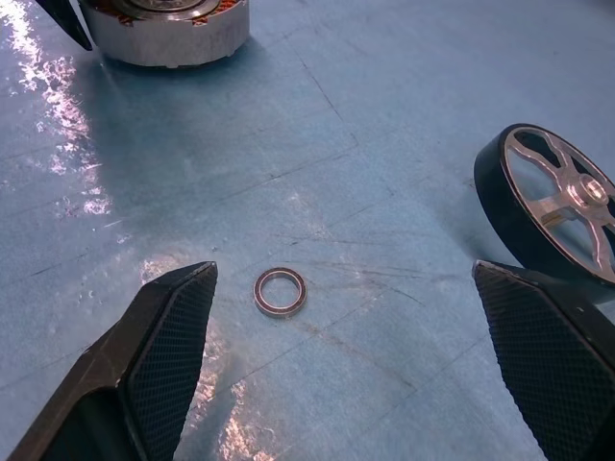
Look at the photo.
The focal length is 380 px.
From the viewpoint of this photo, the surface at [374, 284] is 156 mm away.
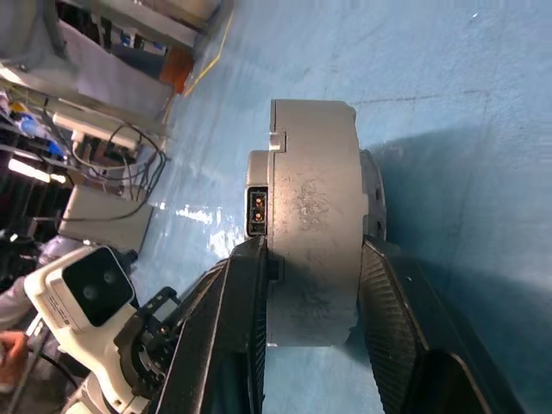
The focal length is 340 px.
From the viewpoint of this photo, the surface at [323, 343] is 103 mm away.
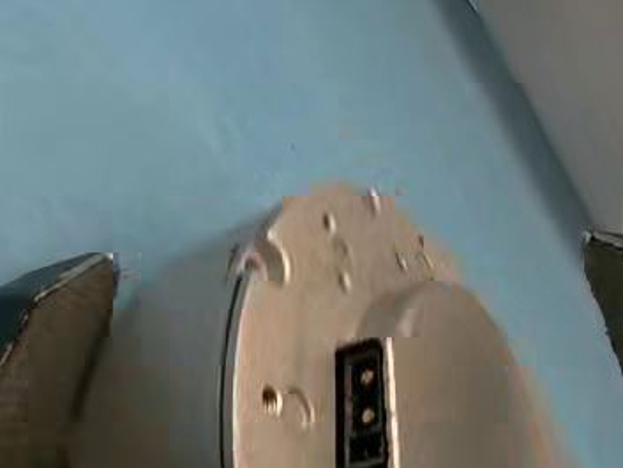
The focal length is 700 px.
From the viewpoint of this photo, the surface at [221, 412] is 74 mm away.
